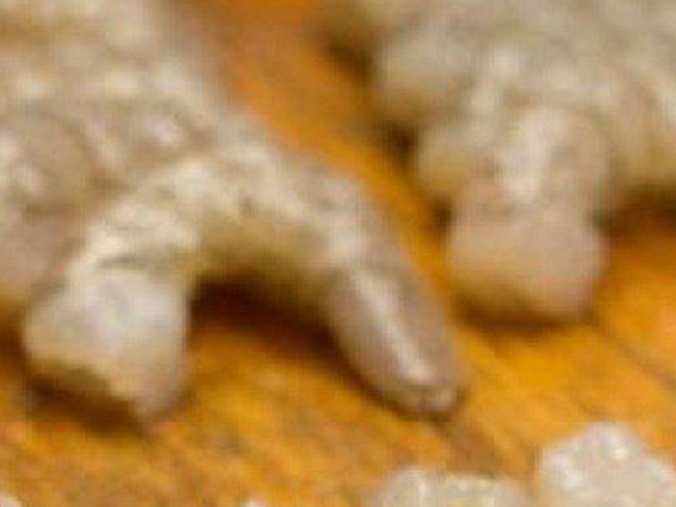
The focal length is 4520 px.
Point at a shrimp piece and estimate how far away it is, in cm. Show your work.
Position in the image: (254, 245)
Edge pixels: (37, 302), (414, 276)
Size in the image = √((414 − 37)² + (302 − 276)²) = 378 px
True size ≈ 4.9 cm
Depth = focal length × true size ÷ size in the image = 4520 × 4.9 ÷ 378 = 58.6 cm
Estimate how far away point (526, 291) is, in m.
0.60
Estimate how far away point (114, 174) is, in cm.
59.6
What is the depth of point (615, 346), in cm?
60.2
